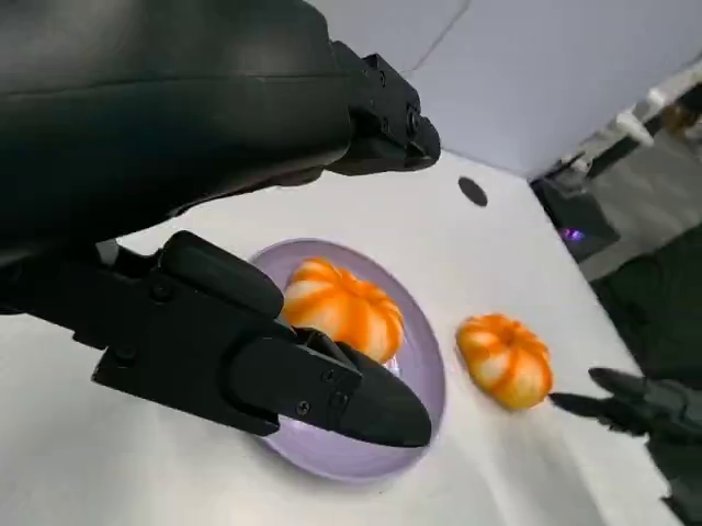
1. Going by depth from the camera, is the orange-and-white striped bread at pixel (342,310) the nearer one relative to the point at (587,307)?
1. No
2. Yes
2. Yes
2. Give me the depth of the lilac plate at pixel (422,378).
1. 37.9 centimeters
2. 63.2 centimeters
1. 37.9 centimeters
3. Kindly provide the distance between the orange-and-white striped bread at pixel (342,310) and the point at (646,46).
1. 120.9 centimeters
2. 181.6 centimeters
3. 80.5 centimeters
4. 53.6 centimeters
4. 53.6 centimeters
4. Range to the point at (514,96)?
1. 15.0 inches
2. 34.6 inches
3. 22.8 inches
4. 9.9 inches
3. 22.8 inches
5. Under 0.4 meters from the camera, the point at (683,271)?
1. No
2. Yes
1. No
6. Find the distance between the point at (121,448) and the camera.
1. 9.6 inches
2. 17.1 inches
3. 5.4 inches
1. 9.6 inches
